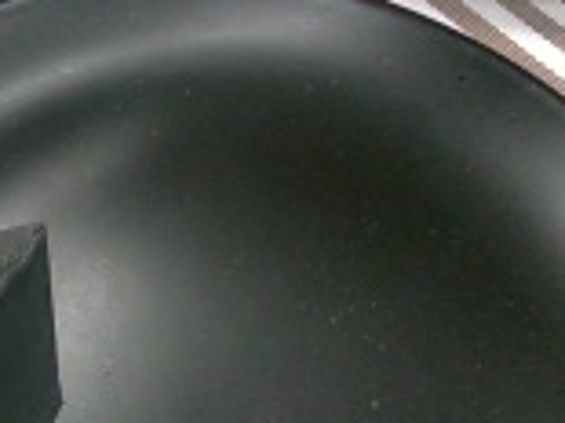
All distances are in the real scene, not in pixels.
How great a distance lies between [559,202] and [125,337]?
0.107m

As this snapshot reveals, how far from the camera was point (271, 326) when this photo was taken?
6.51 inches

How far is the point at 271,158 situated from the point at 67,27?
0.179ft

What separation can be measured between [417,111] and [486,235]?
3.5cm

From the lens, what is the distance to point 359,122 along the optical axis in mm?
194

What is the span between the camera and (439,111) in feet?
0.644

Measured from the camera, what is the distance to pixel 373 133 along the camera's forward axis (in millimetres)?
194

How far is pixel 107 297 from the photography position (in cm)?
15.9

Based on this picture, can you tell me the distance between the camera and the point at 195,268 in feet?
0.549

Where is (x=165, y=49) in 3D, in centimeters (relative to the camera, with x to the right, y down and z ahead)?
(-2.8, -3.8, 18.5)

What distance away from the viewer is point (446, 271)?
0.602ft

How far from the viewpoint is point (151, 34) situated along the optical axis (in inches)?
7.25

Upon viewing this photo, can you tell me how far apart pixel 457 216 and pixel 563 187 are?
26mm

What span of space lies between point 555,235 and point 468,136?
0.031 meters

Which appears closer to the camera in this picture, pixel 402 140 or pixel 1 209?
pixel 1 209

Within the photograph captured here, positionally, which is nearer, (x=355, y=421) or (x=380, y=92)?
(x=355, y=421)

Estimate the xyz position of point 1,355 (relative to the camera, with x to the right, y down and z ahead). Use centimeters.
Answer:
(-2.9, 1.5, 7.9)

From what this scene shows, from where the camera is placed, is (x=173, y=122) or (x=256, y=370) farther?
(x=173, y=122)

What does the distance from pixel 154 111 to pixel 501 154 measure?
8.4cm

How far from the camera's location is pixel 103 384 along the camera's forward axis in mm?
150

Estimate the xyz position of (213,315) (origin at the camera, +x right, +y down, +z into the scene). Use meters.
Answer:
(-0.014, 0.022, 0.163)
